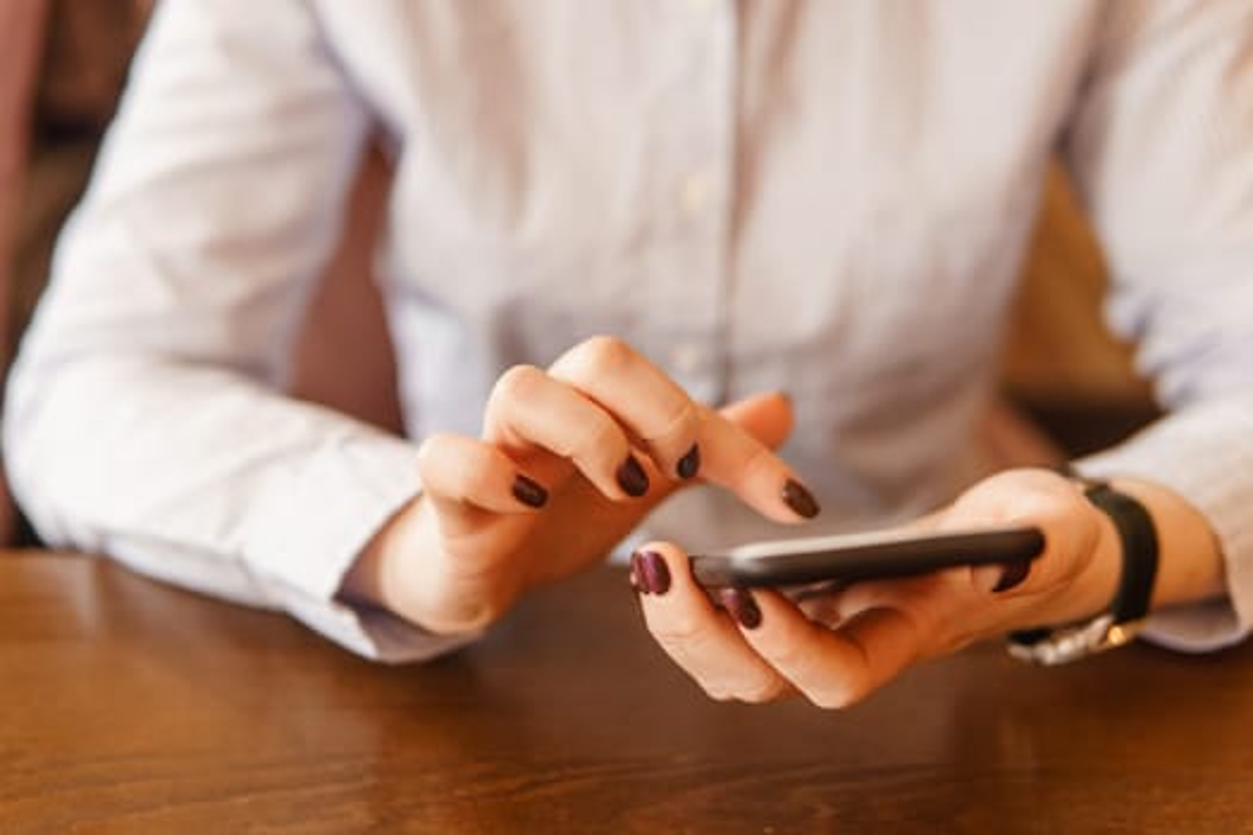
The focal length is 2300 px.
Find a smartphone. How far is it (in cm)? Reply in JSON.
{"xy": [865, 557], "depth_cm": 78.4}
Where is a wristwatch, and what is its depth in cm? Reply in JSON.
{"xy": [1125, 592], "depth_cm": 96.6}
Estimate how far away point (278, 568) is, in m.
0.98
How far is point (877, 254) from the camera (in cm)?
118.3
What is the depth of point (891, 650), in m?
0.86
